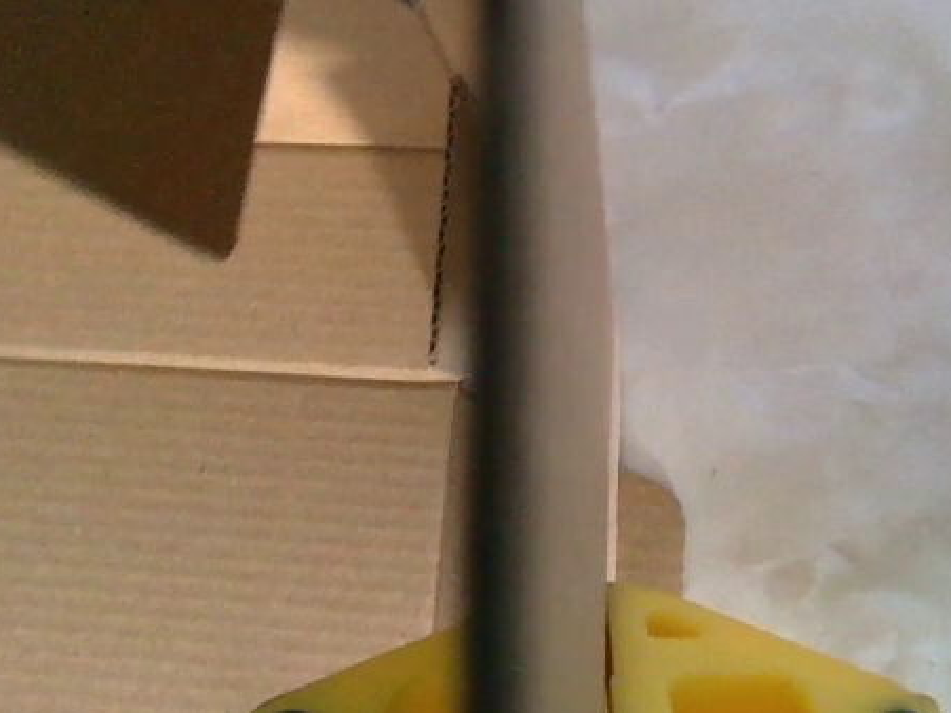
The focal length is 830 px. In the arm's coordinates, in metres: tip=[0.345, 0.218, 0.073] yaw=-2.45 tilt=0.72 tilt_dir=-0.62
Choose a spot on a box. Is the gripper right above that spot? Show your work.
Box: pixel (188, 460)
Going straight down, the gripper lands at: (672, 582)
Offset right in the picture: about -0.097 m
Offset up in the picture: about 0.024 m
Picture right, in the arm's axes = (cos(yaw), sin(yaw)) = (cos(-2.45), sin(-2.45)) = (-0.770, -0.638)
Picture up, in the arm's axes = (-sin(yaw), cos(yaw)) = (0.638, -0.770)
Move = offset right * picture right + offset up * picture up = -0.097 * (-0.770, -0.638) + 0.024 * (0.638, -0.770) = (0.090, 0.043) m
Target = tip + move = (0.345, 0.218) + (0.090, 0.043) = (0.435, 0.261) m
Distance to move = sqrt(0.090^2 + 0.043^2) = 0.100 m
Lined up (within 0.02 m)? 0.100 >= 0.02, so no
